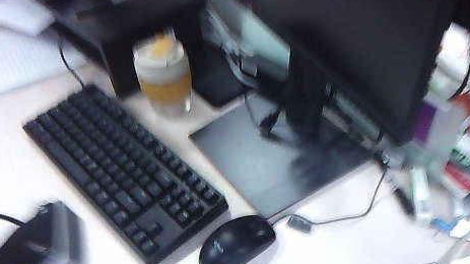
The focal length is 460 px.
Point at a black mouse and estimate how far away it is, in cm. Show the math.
Position in the image: (240, 239)
Edge pixels: (221, 225), (246, 262)
Size in pixels = sqrt((246 - 221)**2 + (262 - 225)**2) = 45 px
Actual size ~ 6.1 cm
Depth = focal length * actual size / size in pixels = 460 * 6.1 / 45 = 62.4 cm
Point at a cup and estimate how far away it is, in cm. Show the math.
Position in the image: (161, 62)
Edge pixels: (153, 37), (176, 115)
Size in pixels = sqrt((176 - 153)**2 + (115 - 37)**2) = 81 px
Actual size ~ 13.5 cm
Depth = focal length * actual size / size in pixels = 460 * 13.5 / 81 = 76.7 cm
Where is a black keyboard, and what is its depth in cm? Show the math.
Position in the image: (152, 198)
Edge pixels: (89, 200), (156, 139)
Size in pixels = sqrt((156 - 89)**2 + (200 - 139)**2) = 91 px
Actual size ~ 13.1 cm
Depth = focal length * actual size / size in pixels = 460 * 13.1 / 91 = 66.2 cm
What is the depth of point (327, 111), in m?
0.81
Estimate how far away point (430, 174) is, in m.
0.71
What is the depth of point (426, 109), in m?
0.64
